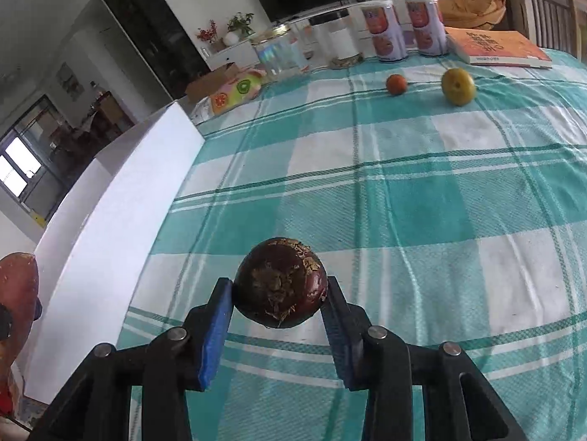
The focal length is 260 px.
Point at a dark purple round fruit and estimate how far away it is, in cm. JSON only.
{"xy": [282, 278], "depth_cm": 10.3}
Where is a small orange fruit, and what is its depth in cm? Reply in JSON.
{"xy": [395, 83], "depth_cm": 29.2}
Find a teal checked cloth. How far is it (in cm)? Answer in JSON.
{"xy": [460, 223], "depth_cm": 16.3}
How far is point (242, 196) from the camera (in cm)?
30.0
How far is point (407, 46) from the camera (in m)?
0.382
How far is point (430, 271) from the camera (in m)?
0.155
